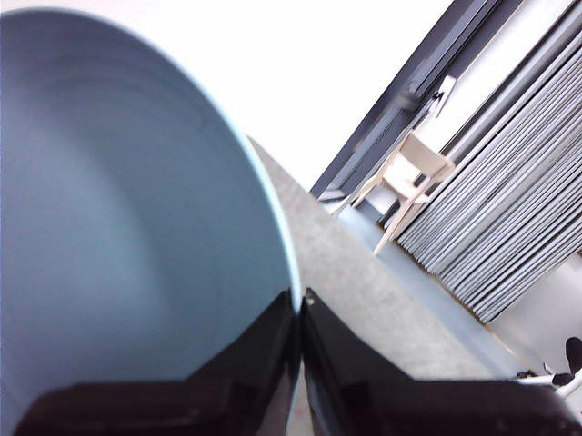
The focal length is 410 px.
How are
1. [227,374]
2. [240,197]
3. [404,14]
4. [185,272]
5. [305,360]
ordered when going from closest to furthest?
[227,374], [305,360], [240,197], [185,272], [404,14]

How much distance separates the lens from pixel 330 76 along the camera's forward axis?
3.585 feet

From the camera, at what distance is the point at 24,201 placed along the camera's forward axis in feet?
0.538

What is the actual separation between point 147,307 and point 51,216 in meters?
0.053

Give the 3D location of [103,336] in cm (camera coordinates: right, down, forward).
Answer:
(-8.1, 4.9, 17.3)

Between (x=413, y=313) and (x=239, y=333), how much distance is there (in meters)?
0.688

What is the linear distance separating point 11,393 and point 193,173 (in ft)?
0.407

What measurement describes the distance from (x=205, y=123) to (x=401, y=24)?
48.06 inches

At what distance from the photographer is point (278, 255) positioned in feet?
0.460

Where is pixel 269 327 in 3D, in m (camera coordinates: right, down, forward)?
(-0.007, 0.027, 0.102)

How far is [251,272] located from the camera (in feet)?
0.492

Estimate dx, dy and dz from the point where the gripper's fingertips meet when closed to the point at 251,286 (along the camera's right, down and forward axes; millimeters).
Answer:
(-17, -2, 18)

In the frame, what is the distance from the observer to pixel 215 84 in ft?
2.607

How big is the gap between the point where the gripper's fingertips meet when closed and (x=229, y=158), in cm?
5.4

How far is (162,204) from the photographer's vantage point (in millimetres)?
161

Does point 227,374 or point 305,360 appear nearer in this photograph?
point 227,374

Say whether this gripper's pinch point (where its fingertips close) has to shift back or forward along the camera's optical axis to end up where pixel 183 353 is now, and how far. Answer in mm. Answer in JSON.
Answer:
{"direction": "forward", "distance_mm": 35}

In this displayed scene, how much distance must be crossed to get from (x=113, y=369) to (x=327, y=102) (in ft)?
3.606

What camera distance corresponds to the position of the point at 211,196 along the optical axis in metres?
0.151

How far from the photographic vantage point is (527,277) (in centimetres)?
321.5

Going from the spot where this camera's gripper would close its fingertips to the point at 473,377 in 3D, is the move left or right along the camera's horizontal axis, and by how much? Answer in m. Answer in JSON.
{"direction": "right", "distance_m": 0.310}

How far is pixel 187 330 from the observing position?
6.59 inches

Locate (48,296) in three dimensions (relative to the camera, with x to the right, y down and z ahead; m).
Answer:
(-0.103, 0.032, 0.172)

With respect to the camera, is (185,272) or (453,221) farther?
(453,221)

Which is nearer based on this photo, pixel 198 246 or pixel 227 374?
pixel 227 374

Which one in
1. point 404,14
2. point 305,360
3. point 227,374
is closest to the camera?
point 227,374

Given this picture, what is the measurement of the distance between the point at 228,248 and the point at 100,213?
0.057 metres
